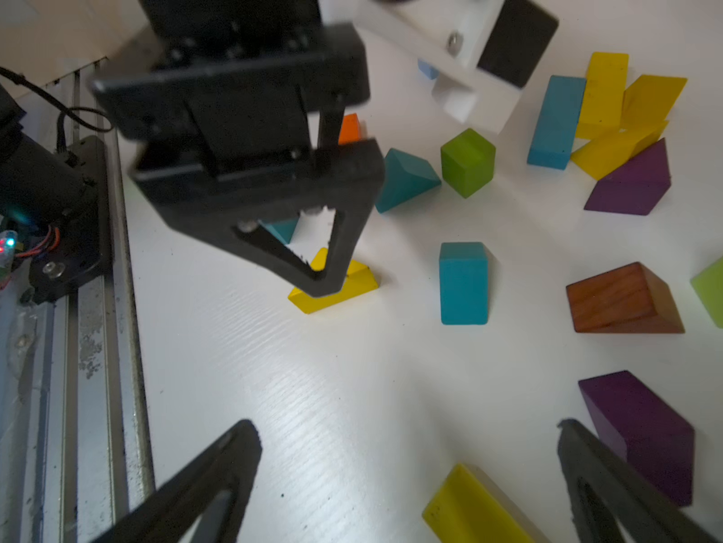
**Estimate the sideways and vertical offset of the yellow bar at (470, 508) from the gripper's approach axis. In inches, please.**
You'd move 1.2 inches right and 2.8 inches down.

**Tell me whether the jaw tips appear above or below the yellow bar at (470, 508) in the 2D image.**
In the 2D image, the jaw tips are above the yellow bar at (470, 508).

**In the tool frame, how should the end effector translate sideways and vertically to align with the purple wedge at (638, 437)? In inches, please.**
Move 4.0 inches right and 1.3 inches down.

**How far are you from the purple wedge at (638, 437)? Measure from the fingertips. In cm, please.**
11.0 centimetres, roughly.

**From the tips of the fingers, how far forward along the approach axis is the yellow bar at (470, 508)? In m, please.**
Roughly 0.018 metres ahead of the tips.

